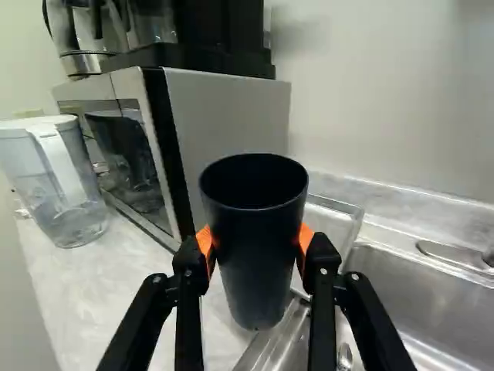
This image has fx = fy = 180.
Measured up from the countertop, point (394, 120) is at 234mm.
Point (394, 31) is 406mm above the countertop.
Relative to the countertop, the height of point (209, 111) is 268mm.
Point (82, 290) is 0mm above the countertop.
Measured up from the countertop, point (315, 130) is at 197mm.
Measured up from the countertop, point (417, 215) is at 29mm.
